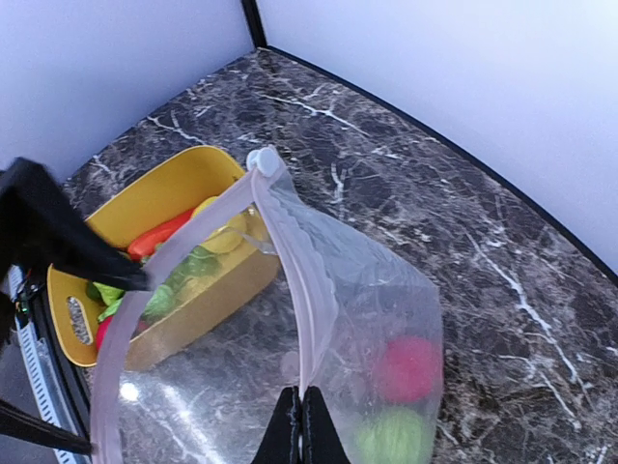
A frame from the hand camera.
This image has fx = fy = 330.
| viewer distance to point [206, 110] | 67 cm |
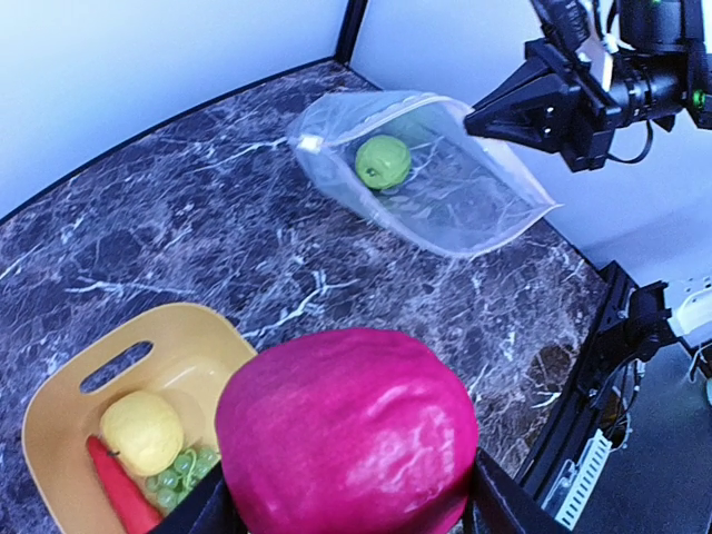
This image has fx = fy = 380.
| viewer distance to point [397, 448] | 7 cm |
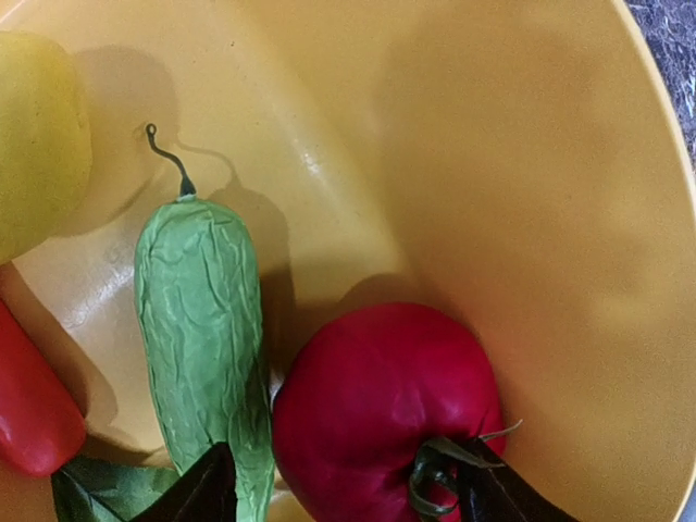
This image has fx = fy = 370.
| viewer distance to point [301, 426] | 9 cm |
